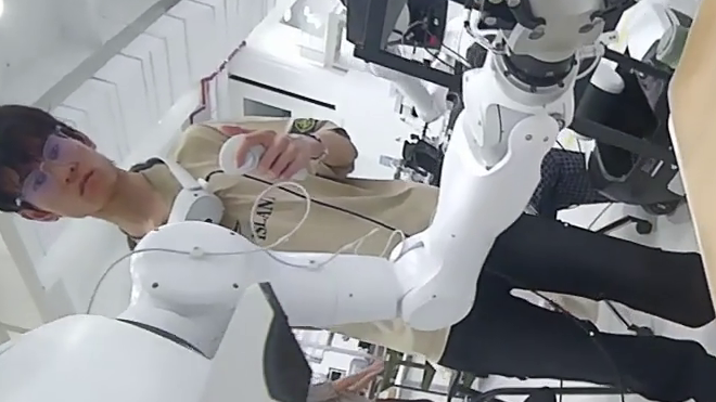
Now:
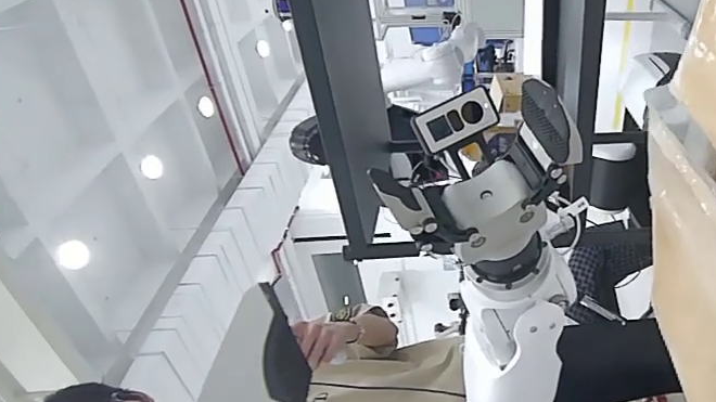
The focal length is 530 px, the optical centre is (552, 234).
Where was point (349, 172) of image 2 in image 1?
out of view
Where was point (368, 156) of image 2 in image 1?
out of view
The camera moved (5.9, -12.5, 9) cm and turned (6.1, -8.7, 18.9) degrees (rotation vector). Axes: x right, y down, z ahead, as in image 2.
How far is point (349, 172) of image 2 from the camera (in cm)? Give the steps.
Match in image 1: out of view, so can't triangulate
Depth ≈ 67.8 cm
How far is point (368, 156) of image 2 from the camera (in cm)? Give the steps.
Match in image 1: out of view, so can't triangulate
Depth ≈ 76.0 cm
